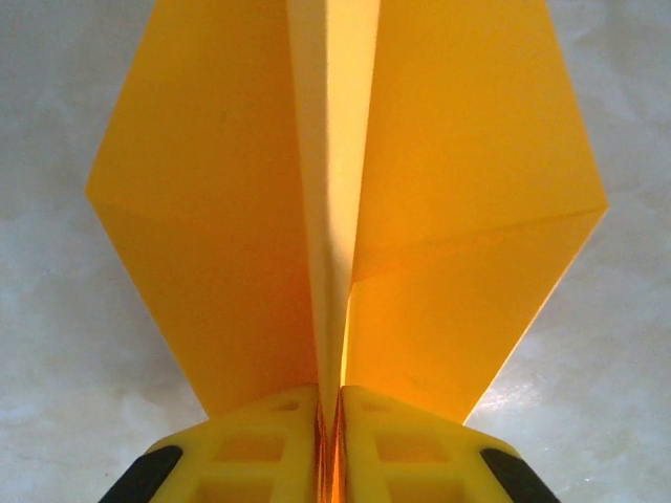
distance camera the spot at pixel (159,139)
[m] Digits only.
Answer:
0.084
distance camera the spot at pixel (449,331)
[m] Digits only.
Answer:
0.088
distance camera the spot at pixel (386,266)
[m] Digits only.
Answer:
0.084
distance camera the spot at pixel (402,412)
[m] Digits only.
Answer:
0.076
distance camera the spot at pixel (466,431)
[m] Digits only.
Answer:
0.069
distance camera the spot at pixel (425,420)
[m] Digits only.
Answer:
0.073
